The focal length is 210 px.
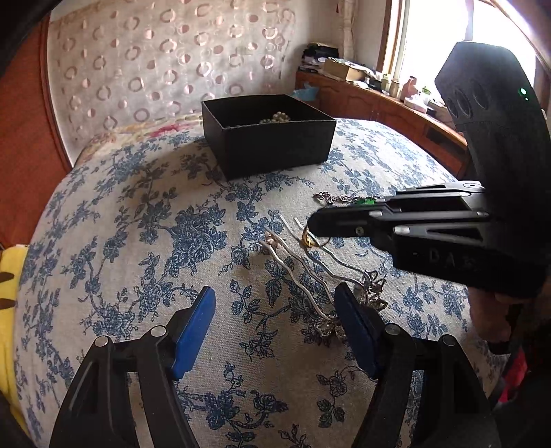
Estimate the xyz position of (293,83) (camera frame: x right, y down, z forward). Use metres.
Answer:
(0.192, -1.614, 1.848)

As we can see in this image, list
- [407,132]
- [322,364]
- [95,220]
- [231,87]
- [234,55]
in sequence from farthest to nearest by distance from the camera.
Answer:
1. [231,87]
2. [234,55]
3. [407,132]
4. [95,220]
5. [322,364]

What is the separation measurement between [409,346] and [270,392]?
0.254 ft

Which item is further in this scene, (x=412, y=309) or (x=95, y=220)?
(x=95, y=220)

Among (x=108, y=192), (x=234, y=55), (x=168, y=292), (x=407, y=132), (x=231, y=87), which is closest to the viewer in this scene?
(x=168, y=292)

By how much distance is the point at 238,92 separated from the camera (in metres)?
1.73

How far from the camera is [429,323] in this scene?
0.12m

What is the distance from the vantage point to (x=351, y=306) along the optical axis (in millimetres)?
90

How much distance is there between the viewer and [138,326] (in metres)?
0.11

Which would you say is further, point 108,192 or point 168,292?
point 108,192

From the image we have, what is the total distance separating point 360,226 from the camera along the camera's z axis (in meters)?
0.11

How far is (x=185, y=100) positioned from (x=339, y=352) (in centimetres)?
216.5

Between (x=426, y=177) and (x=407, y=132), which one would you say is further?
(x=407, y=132)

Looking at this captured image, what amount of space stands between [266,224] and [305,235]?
0.03 metres

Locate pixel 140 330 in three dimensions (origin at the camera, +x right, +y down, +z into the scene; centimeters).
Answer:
(-8.6, 6.2, 10.6)

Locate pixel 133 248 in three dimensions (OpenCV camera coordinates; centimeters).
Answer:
(-11.6, 1.1, 14.6)

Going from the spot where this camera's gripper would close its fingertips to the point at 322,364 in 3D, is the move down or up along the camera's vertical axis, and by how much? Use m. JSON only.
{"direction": "down", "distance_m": 0.041}

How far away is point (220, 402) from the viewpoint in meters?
0.09

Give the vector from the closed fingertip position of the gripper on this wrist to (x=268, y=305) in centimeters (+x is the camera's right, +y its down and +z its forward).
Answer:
(-0.4, 1.0, -0.2)

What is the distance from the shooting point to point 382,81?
1298 millimetres

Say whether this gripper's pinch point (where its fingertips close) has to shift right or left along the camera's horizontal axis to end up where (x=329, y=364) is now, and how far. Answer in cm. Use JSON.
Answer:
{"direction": "right", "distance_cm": 3.2}

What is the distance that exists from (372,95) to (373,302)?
1.61m

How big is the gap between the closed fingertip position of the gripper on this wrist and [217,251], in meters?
0.05

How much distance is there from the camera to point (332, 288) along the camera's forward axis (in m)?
0.14

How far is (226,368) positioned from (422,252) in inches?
4.51

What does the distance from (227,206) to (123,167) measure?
0.18 meters

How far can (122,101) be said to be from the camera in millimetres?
1246
